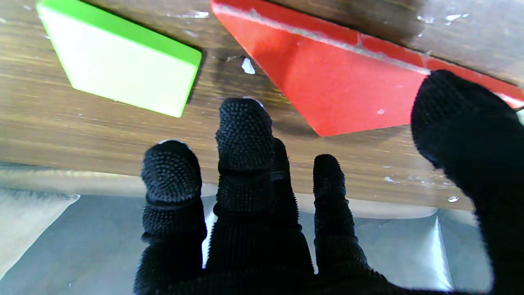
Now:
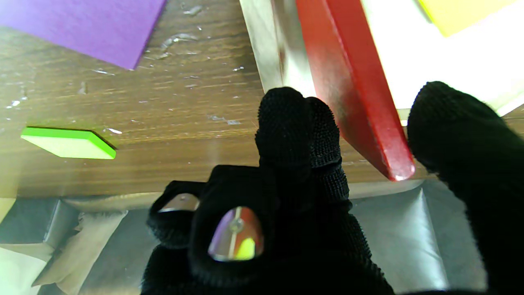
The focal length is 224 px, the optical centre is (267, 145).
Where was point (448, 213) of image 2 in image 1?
[457, 244]
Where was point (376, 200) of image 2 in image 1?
[396, 223]
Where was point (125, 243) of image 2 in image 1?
[71, 244]
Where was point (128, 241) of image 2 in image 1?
[78, 242]
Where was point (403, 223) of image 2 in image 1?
[422, 250]
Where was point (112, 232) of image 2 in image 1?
[48, 225]
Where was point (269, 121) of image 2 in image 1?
moved
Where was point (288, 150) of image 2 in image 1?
moved
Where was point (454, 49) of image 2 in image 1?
out of view
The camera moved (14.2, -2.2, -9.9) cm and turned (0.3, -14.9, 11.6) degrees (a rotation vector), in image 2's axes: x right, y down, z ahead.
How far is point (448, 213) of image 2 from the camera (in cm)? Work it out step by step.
In image 1: (457, 244)
Lens distortion: small
With the camera's turn undone = (457, 244) rotated by (-0.3, 14.9, -11.6) degrees = (616, 219)
Disparity in x = 616 - 448 = 168 px
Pixels from centre = 616 - 267 = 349 px
Depth = (focal length * move right - pixels from centre * move ahead) / disparity = (224 * 14.2 - 349 * (-9.9)) / 168 = (3180.8 - (-3455.1)) / 168 = 6635.9 / 168 = 39.5 cm
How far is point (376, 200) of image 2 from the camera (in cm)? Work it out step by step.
In image 1: (396, 223)
Lens distortion: small
With the camera's turn undone = (396, 223) rotated by (-0.3, 14.9, -11.6) degrees = (508, 202)
Disparity in x = 508 - 376 = 132 px
Pixels from centre = 508 - 267 = 241 px
Depth = (focal length * move right - pixels from centre * move ahead) / disparity = (224 * 14.2 - 241 * (-9.9)) / 132 = (3180.8 - (-2385.9)) / 132 = 5566.7 / 132 = 42.2 cm
